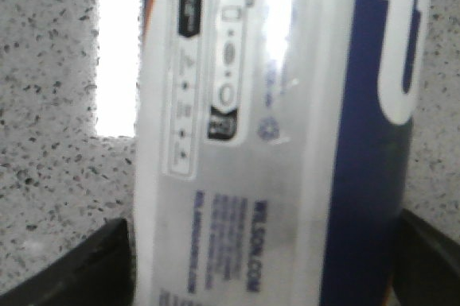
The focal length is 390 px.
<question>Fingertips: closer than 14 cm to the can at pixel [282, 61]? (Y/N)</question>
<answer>Y.</answer>
